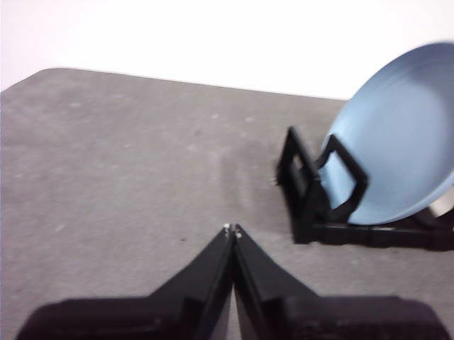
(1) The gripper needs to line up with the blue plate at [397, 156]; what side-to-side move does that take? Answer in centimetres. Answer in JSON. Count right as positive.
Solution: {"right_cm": 17.7}
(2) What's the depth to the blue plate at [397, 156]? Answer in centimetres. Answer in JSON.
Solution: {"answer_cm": 34.8}
